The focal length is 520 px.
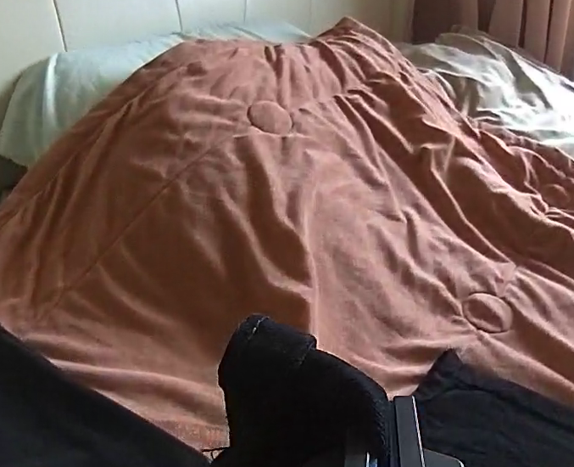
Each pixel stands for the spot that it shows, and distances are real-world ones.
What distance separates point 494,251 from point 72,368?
45.4cm

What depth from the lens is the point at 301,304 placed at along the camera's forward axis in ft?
1.441

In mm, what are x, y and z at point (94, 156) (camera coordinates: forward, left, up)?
(506, 197, 79)

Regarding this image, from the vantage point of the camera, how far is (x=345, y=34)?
808 mm

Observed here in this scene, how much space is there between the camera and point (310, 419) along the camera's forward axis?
11.3cm

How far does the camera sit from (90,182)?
19.61 inches

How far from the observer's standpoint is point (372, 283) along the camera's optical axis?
496mm

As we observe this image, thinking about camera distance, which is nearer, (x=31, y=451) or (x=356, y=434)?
(x=356, y=434)

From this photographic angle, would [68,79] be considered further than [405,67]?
No

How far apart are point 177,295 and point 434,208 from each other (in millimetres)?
325

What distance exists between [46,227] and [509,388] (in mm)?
460

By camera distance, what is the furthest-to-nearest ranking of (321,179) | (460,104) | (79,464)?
(460,104) > (321,179) > (79,464)

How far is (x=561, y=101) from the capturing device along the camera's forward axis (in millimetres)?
939

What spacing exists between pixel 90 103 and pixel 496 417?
519mm

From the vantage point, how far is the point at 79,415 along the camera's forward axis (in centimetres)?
31.4

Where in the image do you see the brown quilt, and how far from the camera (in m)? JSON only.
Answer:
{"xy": [372, 212], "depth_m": 0.562}

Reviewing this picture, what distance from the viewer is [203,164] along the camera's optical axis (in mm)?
500

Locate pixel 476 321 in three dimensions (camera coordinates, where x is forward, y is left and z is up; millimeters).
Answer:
(480, -183, -85)
